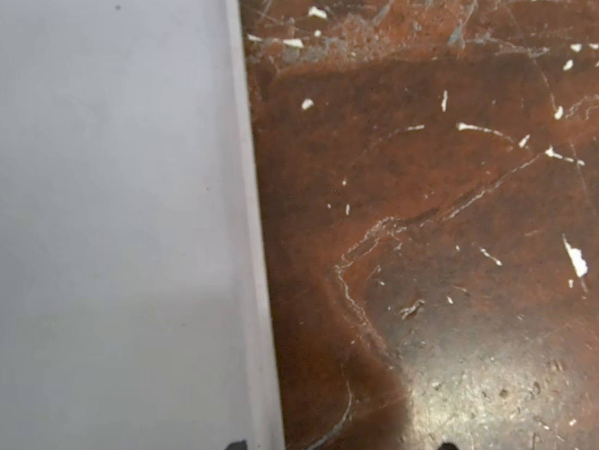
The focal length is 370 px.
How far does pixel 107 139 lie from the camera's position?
0.11m

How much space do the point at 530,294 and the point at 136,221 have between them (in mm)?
119

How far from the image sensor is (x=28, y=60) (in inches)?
4.51

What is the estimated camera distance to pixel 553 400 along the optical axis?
4.03 inches

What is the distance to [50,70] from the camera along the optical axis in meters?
0.11

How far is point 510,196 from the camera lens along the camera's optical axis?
0.358 ft

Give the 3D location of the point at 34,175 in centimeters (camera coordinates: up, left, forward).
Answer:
(1.2, 7.1, 11.3)

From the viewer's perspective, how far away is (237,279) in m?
0.11

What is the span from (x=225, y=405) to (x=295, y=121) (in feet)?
0.26

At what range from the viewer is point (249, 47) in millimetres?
115

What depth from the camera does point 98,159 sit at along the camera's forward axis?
112 mm

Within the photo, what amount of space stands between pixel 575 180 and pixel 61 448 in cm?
17.0

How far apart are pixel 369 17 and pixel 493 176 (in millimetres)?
59

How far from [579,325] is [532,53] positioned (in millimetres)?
82

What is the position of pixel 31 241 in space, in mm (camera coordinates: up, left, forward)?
(-5, 72, 112)

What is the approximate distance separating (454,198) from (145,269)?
93 millimetres

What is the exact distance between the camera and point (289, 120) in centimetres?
11.3

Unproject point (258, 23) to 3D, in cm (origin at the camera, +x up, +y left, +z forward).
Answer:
(5.5, 1.1, 11.5)
